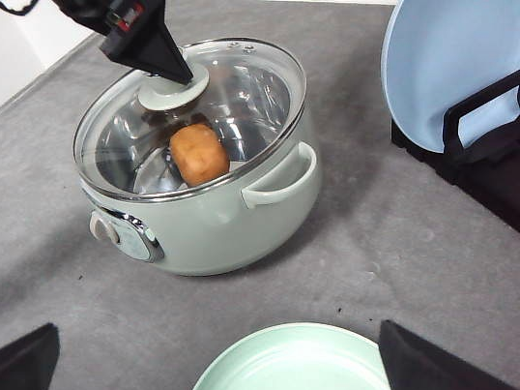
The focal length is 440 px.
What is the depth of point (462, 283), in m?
0.39
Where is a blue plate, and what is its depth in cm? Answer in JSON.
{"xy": [447, 48], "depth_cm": 44.5}
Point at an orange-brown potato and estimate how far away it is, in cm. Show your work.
Position in the image: (201, 159)
Opposite edges: (176, 163), (219, 143)
Apparent span = √((219 − 176)² + (163 − 143)²) = 47 px
Real span ≈ 5.1 cm
Depth = focal length × real span / apparent span = 440 × 5.1 / 47 = 47.7 cm
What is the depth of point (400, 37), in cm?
41.3
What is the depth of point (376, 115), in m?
0.56
